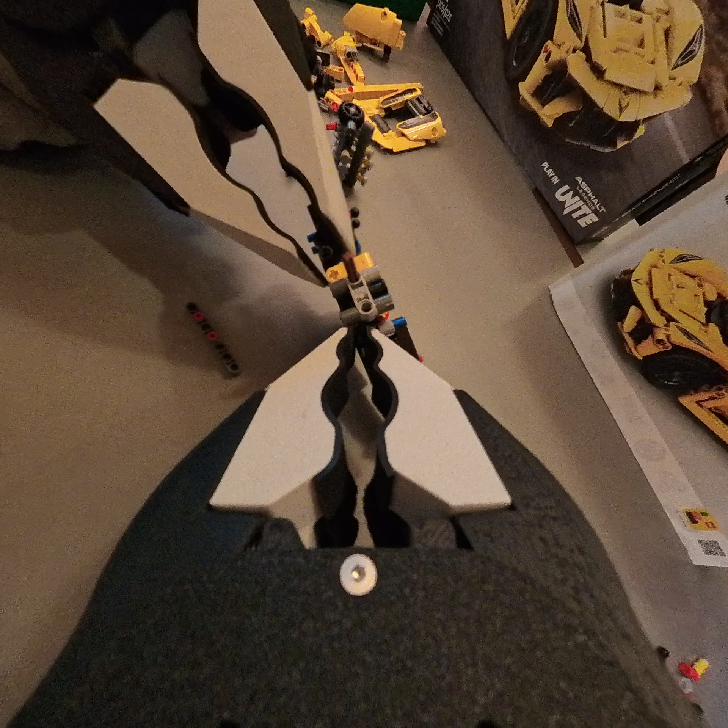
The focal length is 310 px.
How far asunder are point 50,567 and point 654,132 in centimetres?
52.6

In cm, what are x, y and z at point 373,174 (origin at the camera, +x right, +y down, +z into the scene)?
(0.9, -18.5, 29.8)

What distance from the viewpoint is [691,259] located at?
222mm

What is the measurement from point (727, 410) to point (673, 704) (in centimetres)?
29.0

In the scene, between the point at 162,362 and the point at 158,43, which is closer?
the point at 158,43

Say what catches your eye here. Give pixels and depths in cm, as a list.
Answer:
- black-and-grey sub-assembly (352,145): 25.1 cm

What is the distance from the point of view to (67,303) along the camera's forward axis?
179 mm

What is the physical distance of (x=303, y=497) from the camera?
0.067m

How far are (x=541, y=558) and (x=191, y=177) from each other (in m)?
0.162

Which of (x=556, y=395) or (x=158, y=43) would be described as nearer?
(x=158, y=43)

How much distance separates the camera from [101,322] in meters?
0.181

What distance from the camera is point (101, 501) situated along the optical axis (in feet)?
0.504

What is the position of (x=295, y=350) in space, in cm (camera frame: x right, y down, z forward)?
(-4.8, -0.9, 21.3)

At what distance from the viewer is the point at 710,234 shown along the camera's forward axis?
0.212 metres

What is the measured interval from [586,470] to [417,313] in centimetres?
19.2

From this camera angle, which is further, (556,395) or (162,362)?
(556,395)

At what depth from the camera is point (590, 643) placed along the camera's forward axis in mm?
42

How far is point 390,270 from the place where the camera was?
26.4cm
